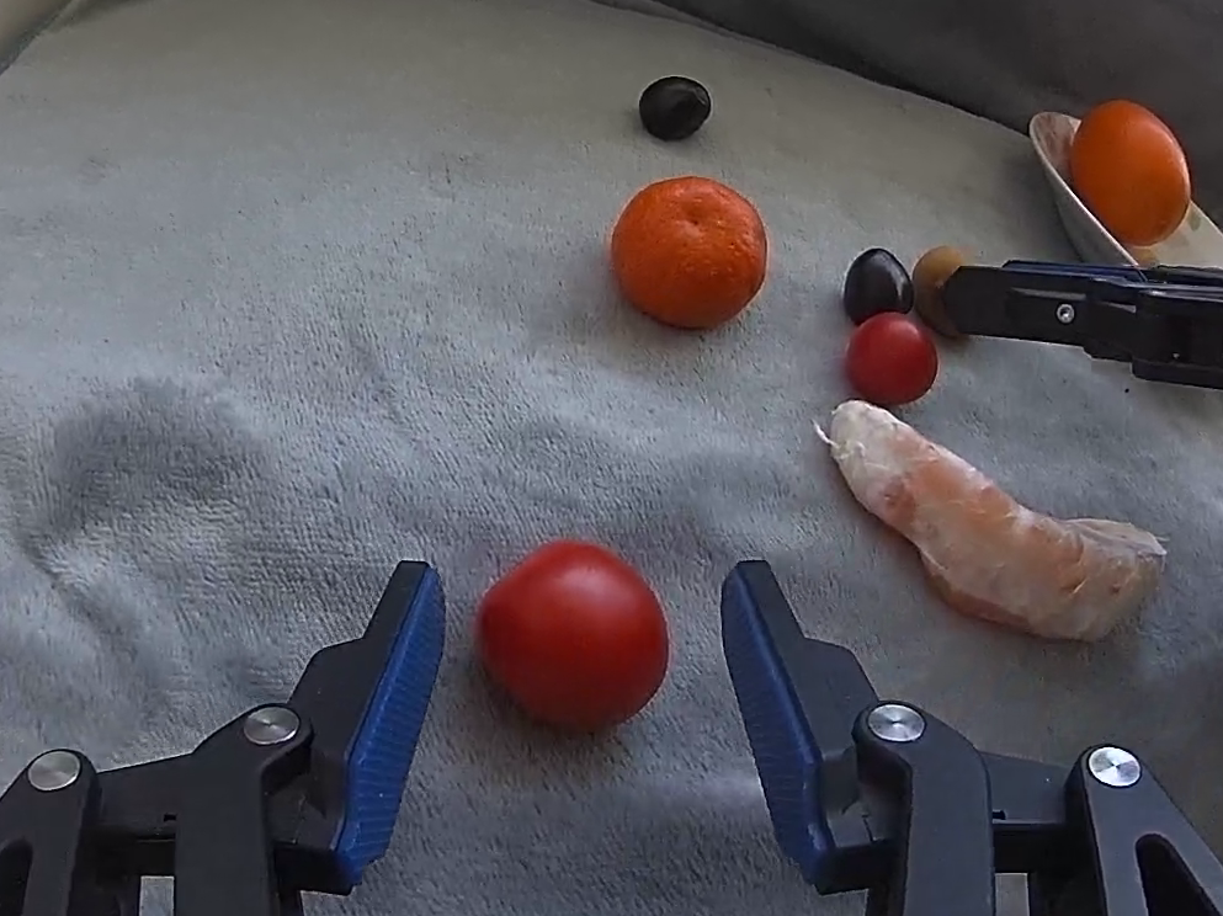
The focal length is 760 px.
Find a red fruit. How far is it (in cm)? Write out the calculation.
Position in the image: (568, 630)
Edge pixels: (512, 698), (640, 577)
Apparent size = √((640 - 512)² + (698 - 577)²) = 176 px
Real size ≈ 2.9 cm
Depth = focal length × real size / apparent size = 760 × 2.9 / 176 = 12.5 cm
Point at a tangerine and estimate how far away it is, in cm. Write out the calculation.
Position in the image: (691, 253)
Edge pixels: (611, 252), (766, 252)
Apparent size = 766 - 611 = 155 px
Real size ≈ 4.0 cm
Depth = focal length × real size / apparent size = 760 × 4.0 / 155 = 19.6 cm
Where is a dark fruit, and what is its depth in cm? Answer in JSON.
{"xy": [670, 102], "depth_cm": 24.9}
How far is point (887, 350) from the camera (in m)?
0.190
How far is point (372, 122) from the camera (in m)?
0.225
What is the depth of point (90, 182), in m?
0.180
